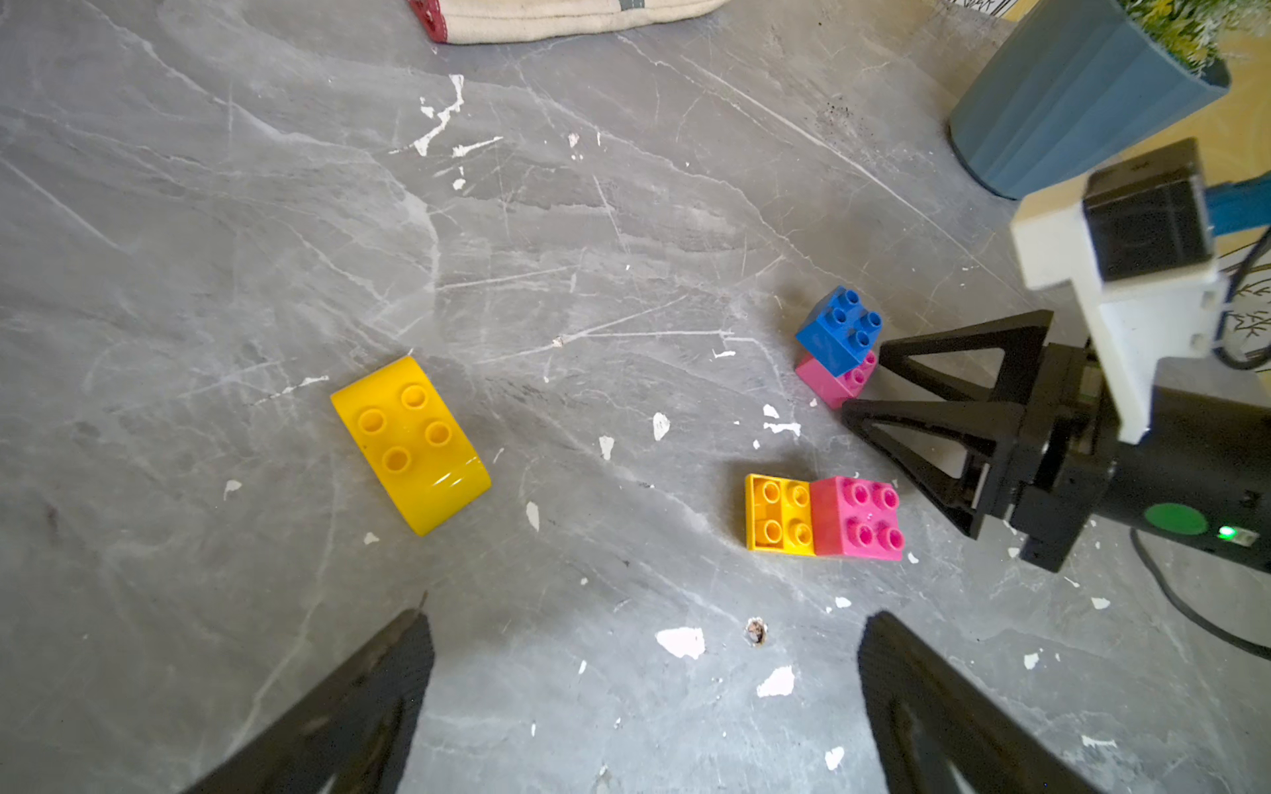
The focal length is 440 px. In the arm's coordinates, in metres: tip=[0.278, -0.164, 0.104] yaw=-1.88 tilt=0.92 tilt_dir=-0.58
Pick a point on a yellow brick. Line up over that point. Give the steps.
Yellow brick: pixel (410, 442)
Spot straight below the gripper: (559, 612)
Offset right in the image ≈ -0.064 m
Offset up in the image ≈ 0.055 m
Image right, in the arm's axes = (cos(yaw), sin(yaw)) = (cos(-1.88), sin(-1.88)) = (-0.304, -0.953)
Image up, in the arm's axes = (-sin(yaw), cos(yaw)) = (0.953, -0.304)
Move = offset right × image right + offset up × image up = -0.064 × (-0.304, -0.953) + 0.055 × (0.953, -0.304) = (0.072, 0.044) m
New position = tip + move = (0.278, -0.164) + (0.072, 0.044) = (0.350, -0.120) m
Distance to move = √(0.072² + 0.044²) = 0.084 m
Lined up already (within 0.02 m)? 0.084 ≥ 0.02, so no
